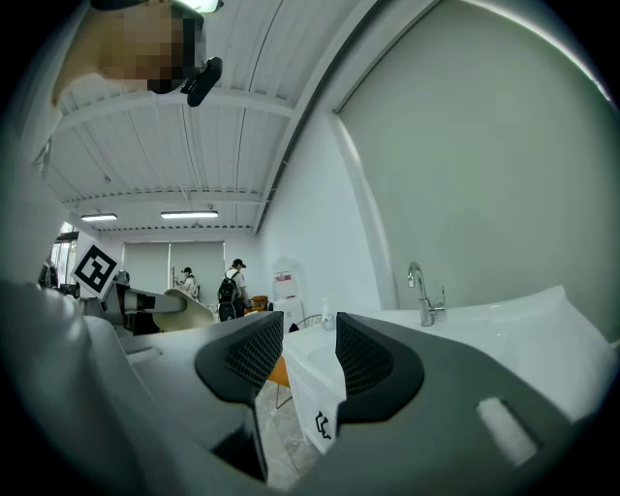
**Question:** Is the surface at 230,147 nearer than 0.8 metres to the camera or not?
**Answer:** No.

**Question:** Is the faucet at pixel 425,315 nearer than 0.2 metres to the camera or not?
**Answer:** No.

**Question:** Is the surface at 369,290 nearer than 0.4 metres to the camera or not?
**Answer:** No.

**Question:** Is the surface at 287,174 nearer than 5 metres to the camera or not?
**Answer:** Yes.

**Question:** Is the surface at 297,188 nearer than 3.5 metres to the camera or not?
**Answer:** Yes.

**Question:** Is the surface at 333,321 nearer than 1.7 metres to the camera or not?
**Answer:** Yes.

